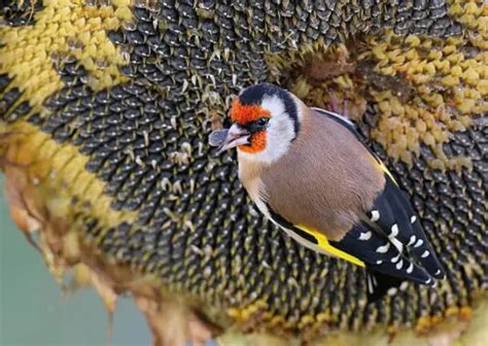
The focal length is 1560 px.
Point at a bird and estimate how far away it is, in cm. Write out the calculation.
Position in the image: (326, 187)
Edges: (234, 101), (433, 286)
Apparent size = √((433 - 234)² + (286 - 101)²) = 272 px
Real size ≈ 10.2 cm
Distance = focal length × real size / apparent size = 1560 × 10.2 / 272 = 58.5 cm
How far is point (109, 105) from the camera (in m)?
0.61
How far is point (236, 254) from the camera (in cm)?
65.0
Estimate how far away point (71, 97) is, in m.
0.61
